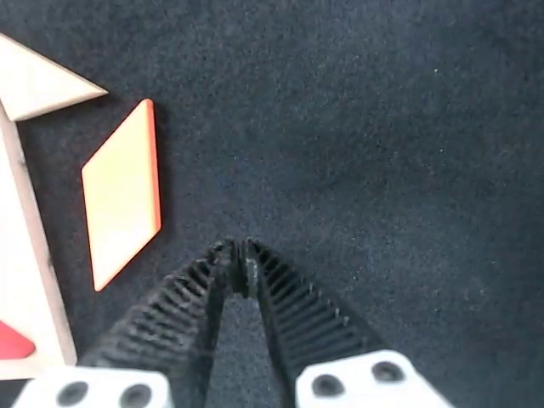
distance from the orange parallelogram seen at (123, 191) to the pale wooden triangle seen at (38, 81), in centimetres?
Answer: 4.8
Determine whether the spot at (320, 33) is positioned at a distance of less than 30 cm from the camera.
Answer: Yes.
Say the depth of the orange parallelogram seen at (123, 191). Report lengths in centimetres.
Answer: 14.3
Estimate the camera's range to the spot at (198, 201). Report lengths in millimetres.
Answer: 151
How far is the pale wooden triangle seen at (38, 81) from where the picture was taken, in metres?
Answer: 0.135
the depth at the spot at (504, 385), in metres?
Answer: 0.165
